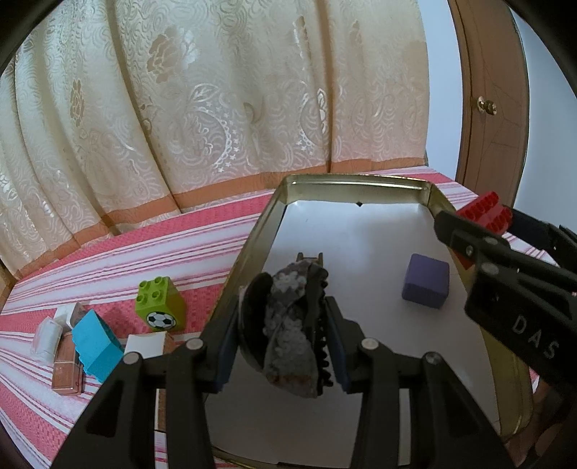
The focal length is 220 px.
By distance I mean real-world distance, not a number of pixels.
The distance separating point (397,294) and point (249,354) is roughly 5 inches.
From the camera's viewpoint, the closer of point (361,373) and point (397,294) is point (361,373).
The range from the camera to point (249,354) is 4 inches.
Relative to point (177,278), point (263,125) is further back by 3 inches.
Along the camera's viewing axis, point (380,169) is 16 inches out.
The vector from point (380,169) to point (273,391) has a length of 17 inches.
Seen from the camera, point (273,391) lies at a depth of 5 inches.
